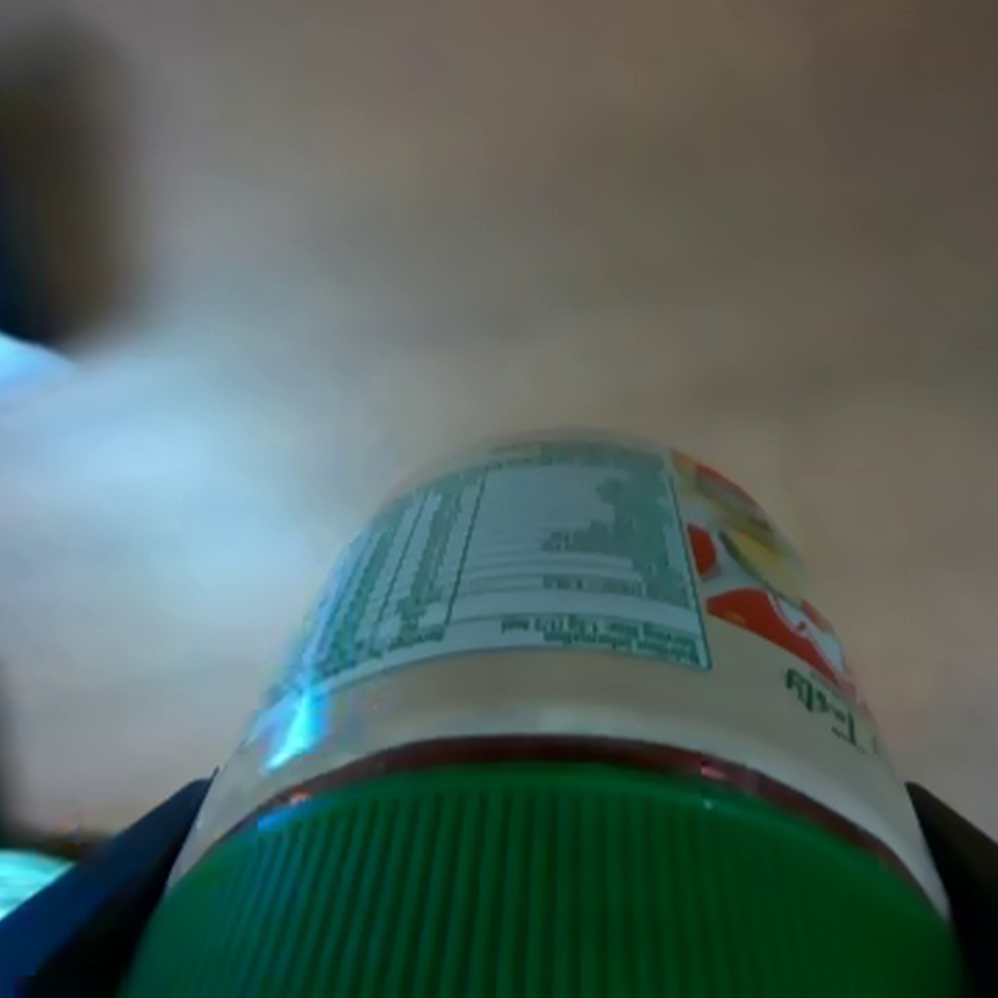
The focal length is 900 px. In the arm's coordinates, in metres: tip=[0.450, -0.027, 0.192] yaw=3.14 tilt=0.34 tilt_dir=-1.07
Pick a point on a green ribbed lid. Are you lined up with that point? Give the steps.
Green ribbed lid: pixel (517, 877)
Where the gripper would land: (668, 524)
Error right in the image ≈ 0.004 m
Error up in the image ≈ 0.016 m (as if seen from straight overhead; perspective puts the point's pixel below the landing spot)
Image right, in the arm's axes = (cos(yaw), sin(yaw)) = (cos(3.14), sin(3.14)) = (-1.000, 0.002)
Image up, in the arm's axes = (-sin(yaw), cos(yaw)) = (-0.002, -1.000)
Move = error right × image right + error up × image up = 0.004 × (-1.000, 0.002) + 0.016 × (-0.002, -1.000) = (-0.004, -0.016) m
Target = tip + move = (0.450, -0.027) + (-0.004, -0.016) = (0.446, -0.043) m
Distance to move = √((-0.004)² + (-0.016)²) = 0.016 m
Lined up (within 0.02 m)? 0.016 < 0.02, so yes
